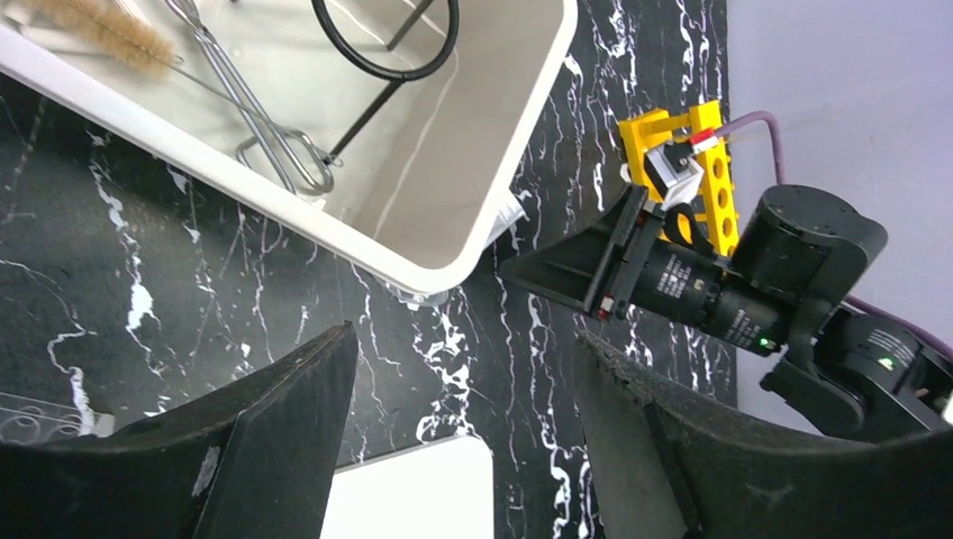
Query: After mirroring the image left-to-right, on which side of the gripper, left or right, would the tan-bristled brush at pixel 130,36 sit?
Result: right
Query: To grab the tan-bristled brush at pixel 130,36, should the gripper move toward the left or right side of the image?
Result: left
